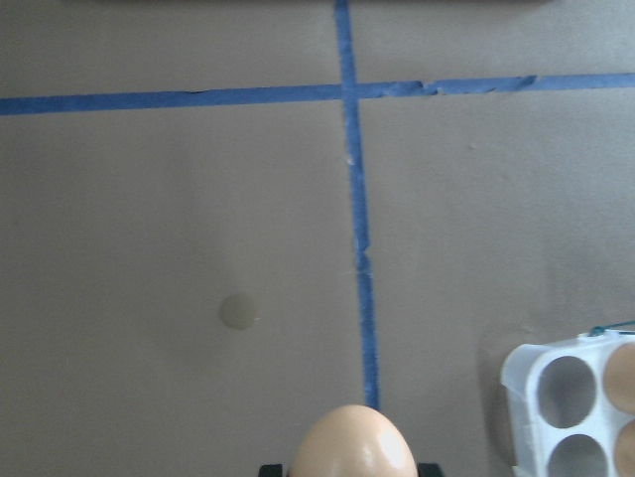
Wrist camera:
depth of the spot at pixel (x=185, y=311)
Its depth is about 27.3 cm.
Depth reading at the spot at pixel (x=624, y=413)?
Roughly 28.0 cm from the viewpoint.
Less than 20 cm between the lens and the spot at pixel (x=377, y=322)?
nope
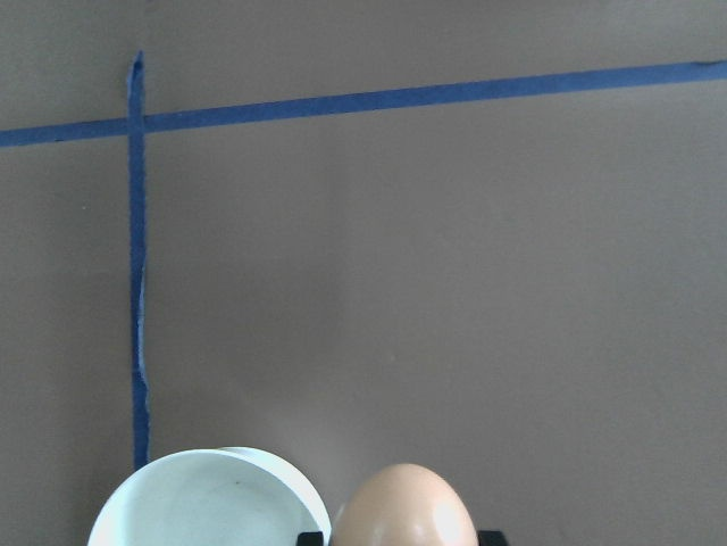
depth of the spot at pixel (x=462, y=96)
Its depth is about 28.1 cm.
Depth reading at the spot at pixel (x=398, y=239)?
Roughly 28.4 cm from the viewpoint.
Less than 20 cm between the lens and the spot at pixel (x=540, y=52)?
nope
